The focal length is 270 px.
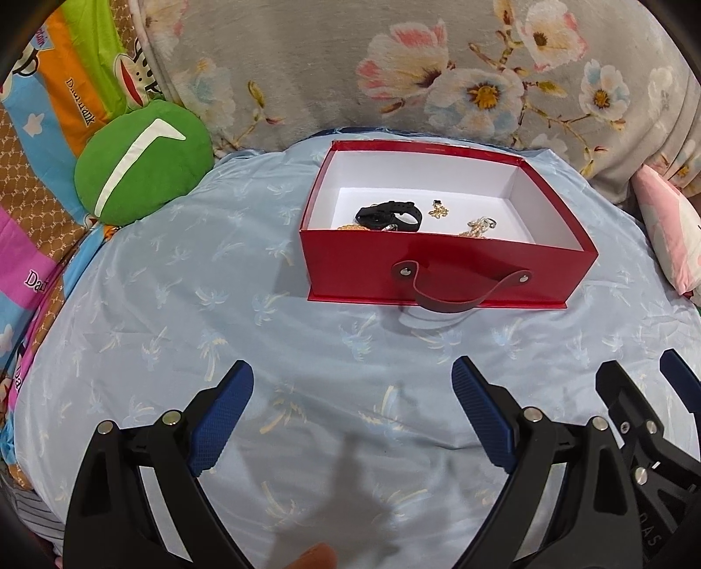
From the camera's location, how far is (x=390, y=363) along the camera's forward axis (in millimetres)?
240

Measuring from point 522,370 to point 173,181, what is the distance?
712mm

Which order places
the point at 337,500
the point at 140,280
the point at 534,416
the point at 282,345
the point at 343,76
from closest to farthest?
the point at 534,416, the point at 337,500, the point at 282,345, the point at 140,280, the point at 343,76

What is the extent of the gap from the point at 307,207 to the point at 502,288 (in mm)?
218

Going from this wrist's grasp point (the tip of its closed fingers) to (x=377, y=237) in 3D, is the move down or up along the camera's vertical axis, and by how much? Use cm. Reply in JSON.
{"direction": "up", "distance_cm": 7.4}

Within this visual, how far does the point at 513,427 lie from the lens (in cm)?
6.3

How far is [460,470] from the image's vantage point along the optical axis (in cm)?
16.7

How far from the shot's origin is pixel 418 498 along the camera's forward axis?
15.6 centimetres

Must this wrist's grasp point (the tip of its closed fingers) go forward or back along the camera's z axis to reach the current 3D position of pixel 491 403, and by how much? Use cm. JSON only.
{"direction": "back", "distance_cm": 5.4}

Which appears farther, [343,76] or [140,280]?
[343,76]

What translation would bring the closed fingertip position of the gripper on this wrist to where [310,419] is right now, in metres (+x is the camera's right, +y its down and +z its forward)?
(-0.034, 0.080, 0.076)

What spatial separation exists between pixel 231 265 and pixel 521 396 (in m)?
0.374

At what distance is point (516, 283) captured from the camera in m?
0.248

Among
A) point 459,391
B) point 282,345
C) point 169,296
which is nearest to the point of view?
point 459,391

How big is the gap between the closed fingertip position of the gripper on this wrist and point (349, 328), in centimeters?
13.8

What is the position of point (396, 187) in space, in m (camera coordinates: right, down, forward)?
(0.079, -0.168, 0.440)

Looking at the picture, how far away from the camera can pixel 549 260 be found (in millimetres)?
220

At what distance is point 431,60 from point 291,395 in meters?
0.576

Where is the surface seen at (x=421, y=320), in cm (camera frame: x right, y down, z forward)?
(7.3, 3.7, 27.1)

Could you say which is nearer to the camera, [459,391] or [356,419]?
[459,391]

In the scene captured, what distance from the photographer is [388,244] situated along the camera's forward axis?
0.758 feet

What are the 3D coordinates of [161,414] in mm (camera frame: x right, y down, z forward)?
(-191, 132, 199)

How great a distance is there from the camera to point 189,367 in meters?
0.237

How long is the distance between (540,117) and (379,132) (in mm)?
378

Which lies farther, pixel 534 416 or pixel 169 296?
pixel 169 296

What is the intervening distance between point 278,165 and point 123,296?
38.9 cm

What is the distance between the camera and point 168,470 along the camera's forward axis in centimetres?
4.5
